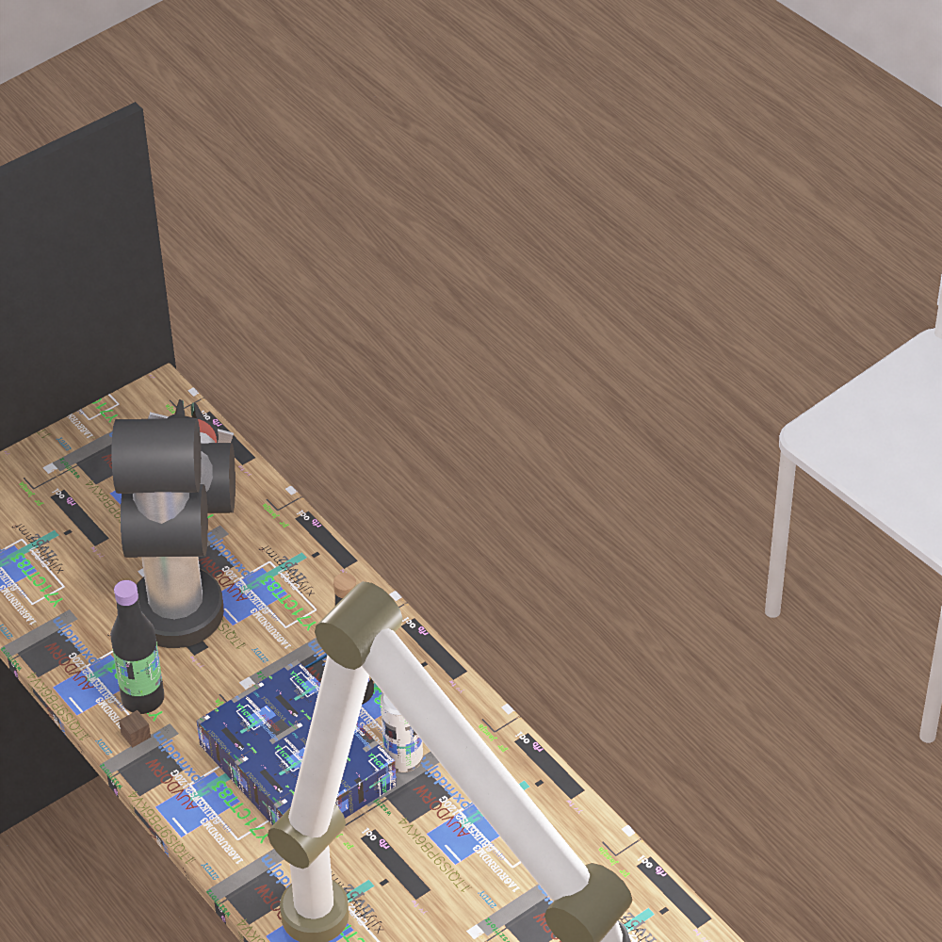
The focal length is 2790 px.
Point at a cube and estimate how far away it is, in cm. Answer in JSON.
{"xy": [135, 728], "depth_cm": 379.3}
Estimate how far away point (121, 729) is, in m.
3.814
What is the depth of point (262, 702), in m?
3.786
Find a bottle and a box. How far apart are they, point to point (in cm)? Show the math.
Bottle: at (136, 653), depth: about 375.1 cm
Box: at (276, 742), depth: about 373.9 cm
Offset in the image plane: about 22.4 cm
Depth offset = 375.1 - 373.9 = 1.2 cm
Distance = sqrt(offset in the image plane^2 + depth offset^2) = sqrt(22.4^2 + 1.2^2) = 22.4 cm
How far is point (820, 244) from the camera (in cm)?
574.3
